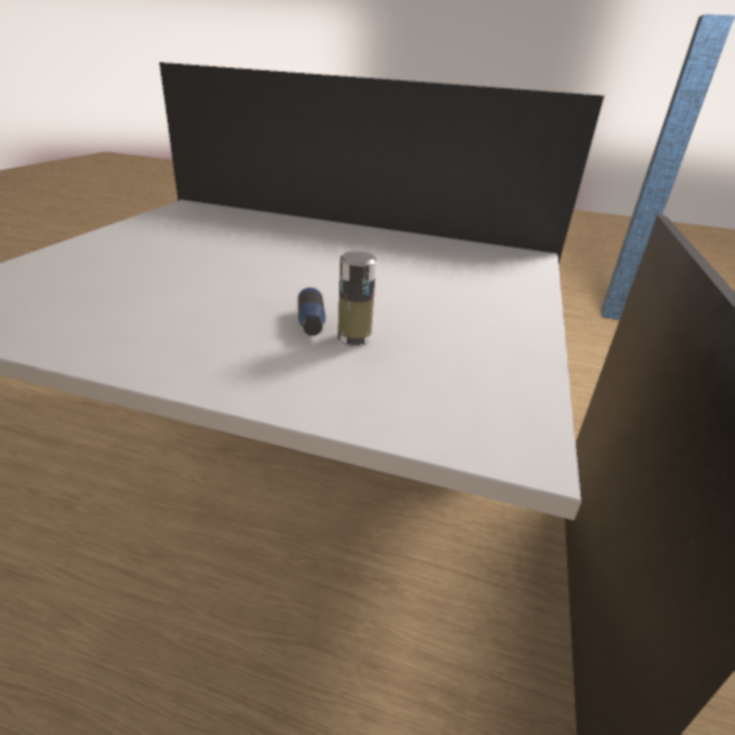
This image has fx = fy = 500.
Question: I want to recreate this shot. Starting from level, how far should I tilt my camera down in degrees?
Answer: Approx. 31°

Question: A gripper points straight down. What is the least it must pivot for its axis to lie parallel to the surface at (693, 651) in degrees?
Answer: Approx. 0°

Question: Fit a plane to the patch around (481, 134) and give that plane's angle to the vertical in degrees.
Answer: Approx. 0°

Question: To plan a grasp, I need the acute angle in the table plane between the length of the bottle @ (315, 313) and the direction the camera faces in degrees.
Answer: Approx. 10°

